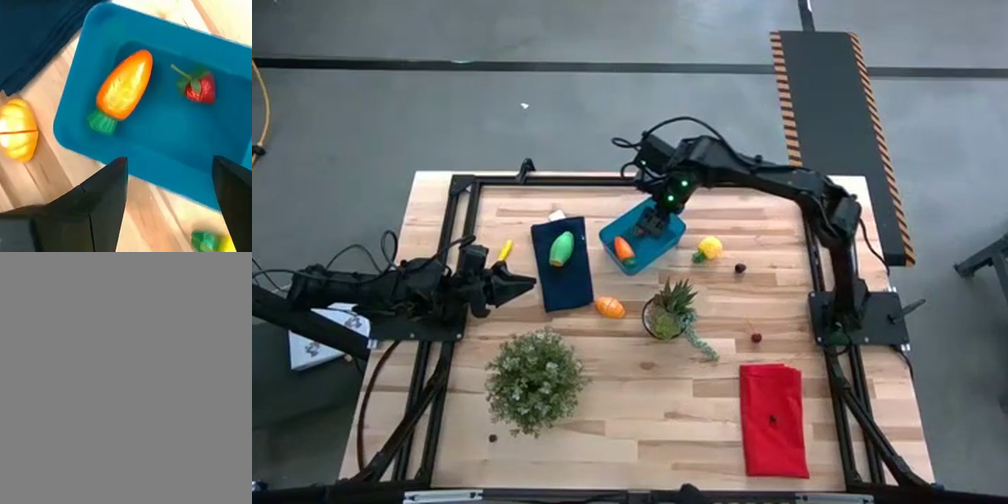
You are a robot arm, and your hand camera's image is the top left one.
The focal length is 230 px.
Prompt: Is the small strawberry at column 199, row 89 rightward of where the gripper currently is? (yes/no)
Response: Yes

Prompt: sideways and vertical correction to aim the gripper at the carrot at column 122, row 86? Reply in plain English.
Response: Move 3.7 cm to the left and 1.7 cm up.

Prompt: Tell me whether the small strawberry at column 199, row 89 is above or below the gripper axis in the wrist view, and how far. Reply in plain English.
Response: Just 1.5 cm up.

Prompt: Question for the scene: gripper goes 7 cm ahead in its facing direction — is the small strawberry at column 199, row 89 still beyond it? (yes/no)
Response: Yes

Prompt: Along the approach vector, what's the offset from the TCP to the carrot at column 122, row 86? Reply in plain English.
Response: 11.0 cm or so.

